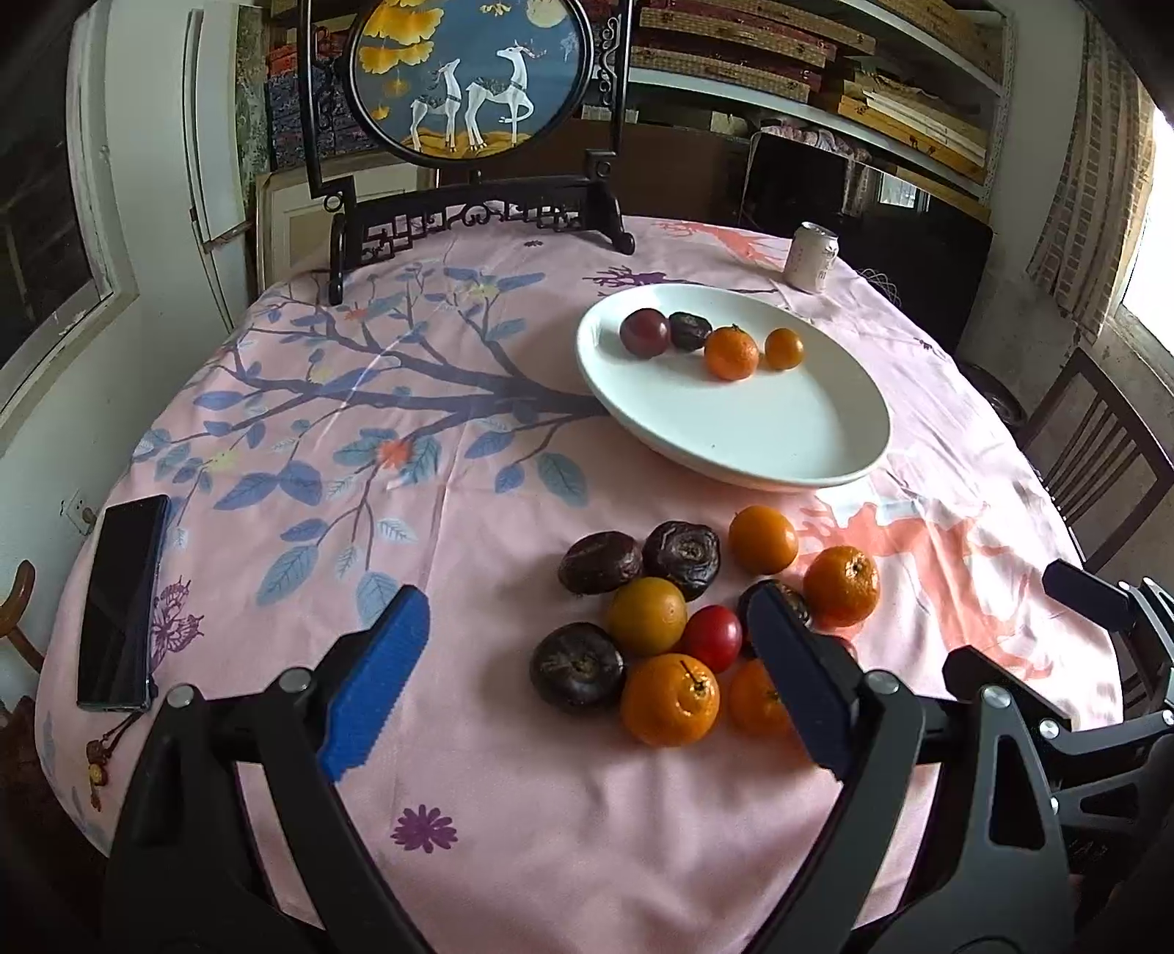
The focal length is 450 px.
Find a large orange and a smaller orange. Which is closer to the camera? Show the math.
Large orange: pixel (670, 700), depth ≈ 15.2 cm
Smaller orange: pixel (731, 352), depth ≈ 32.6 cm
Compare the depths: 15.2 < 32.6
Closer: large orange
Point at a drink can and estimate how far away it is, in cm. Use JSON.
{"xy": [813, 253], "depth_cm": 49.0}
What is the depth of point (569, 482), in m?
0.27
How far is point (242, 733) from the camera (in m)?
0.06
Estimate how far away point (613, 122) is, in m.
0.48
